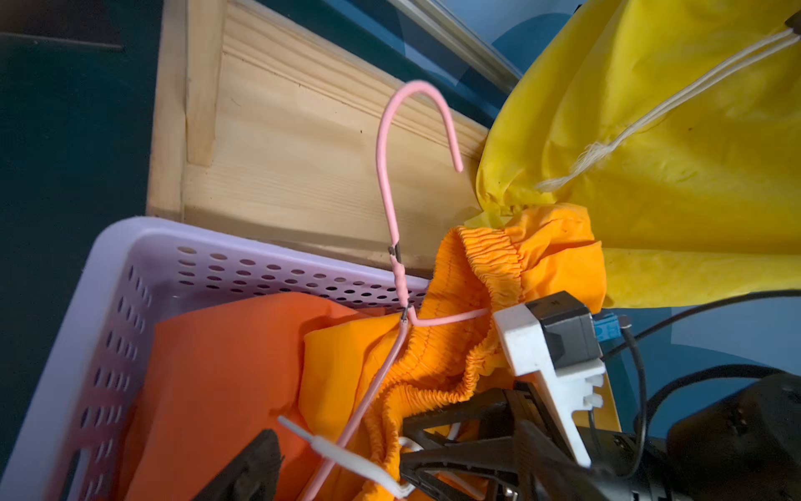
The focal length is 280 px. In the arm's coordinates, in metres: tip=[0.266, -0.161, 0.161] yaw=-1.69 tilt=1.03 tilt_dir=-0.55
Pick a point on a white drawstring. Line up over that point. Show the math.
White drawstring: at (596, 150)
Spot straight below the gripper: (297, 420)
Offset right in the picture ≈ 0.245 m
Offset up in the picture ≈ 0.242 m
Picture right, in the arm's axes = (cos(yaw), sin(yaw)) = (cos(-1.69), sin(-1.69)) = (-0.119, -0.993)
Picture up, in the arm's axes = (-sin(yaw), cos(yaw)) = (0.993, -0.119)
Move = offset right × picture right + offset up × picture up = 0.245 × (-0.119, -0.993) + 0.242 × (0.993, -0.119) = (0.211, -0.272) m
Target = tip + move = (0.266, -0.161) + (0.211, -0.272) = (0.477, -0.433) m
Distance to move = √(0.211² + (-0.272)²) = 0.344 m
Lined up before moving (within 0.02 m)? 0.344 ≥ 0.02, so no
